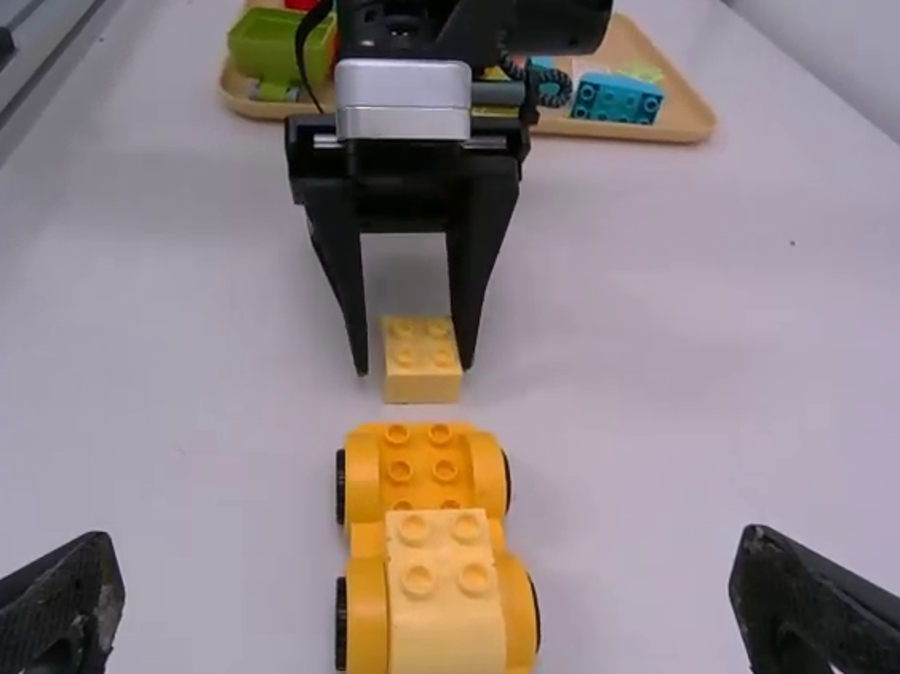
> Suppose something hits the blue block at (608, 96) on the side next to the black wheel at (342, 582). Does the blue block at (608, 96) move left or right in the image?
right
> If a function returns true when its first argument is farther from the camera, does `check(the black wheel, the blue block at (608, 96))` return true?
no
> Would the blue block at (608, 96) mostly fit inside a crop of the image's left half?
no
